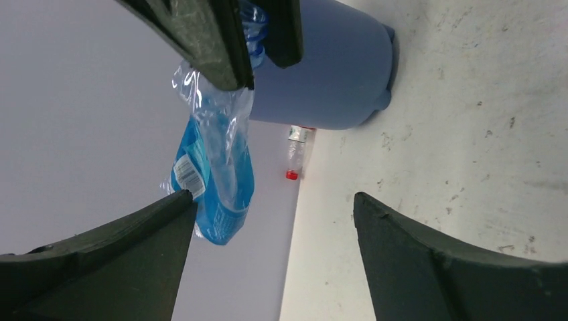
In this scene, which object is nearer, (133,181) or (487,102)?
(487,102)

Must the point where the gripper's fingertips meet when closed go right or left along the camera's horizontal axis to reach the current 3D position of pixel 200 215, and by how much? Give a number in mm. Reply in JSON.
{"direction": "left", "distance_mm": 49}

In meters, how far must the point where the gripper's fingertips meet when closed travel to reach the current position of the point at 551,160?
0.253

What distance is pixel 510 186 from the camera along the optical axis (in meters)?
0.271

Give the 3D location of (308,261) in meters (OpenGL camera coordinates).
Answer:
(0.060, -0.226, -0.669)

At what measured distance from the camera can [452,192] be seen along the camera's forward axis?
1.086ft

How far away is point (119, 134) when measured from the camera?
666mm

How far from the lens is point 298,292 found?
2.289ft

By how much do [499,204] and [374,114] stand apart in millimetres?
262

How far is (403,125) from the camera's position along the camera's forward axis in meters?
0.429

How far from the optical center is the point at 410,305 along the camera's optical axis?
82mm

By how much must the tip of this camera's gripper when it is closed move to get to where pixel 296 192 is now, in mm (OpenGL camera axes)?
(44, -61, -651)

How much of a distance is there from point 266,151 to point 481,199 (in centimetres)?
54.2

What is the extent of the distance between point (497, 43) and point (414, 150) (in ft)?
0.498

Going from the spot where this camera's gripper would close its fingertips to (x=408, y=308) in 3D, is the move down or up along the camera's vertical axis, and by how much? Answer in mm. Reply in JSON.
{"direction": "down", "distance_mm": 25}

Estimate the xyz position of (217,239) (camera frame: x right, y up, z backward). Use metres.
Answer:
(-0.044, -0.051, -0.194)

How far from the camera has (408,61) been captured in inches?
17.27

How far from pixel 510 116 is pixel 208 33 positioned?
1.017 feet

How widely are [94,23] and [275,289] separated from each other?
30.98 inches

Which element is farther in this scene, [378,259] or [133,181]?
[133,181]

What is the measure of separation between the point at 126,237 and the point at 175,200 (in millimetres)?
38

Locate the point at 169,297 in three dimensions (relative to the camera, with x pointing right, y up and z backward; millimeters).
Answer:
(-46, -54, -117)

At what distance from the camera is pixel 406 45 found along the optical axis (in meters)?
0.446

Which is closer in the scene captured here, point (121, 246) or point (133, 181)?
point (121, 246)

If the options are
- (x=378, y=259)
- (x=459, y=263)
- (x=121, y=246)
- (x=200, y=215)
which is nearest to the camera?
(x=459, y=263)

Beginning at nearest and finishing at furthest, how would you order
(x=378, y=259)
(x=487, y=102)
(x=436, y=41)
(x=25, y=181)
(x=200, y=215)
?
(x=378, y=259), (x=200, y=215), (x=487, y=102), (x=436, y=41), (x=25, y=181)

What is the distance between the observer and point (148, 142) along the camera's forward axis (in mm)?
685
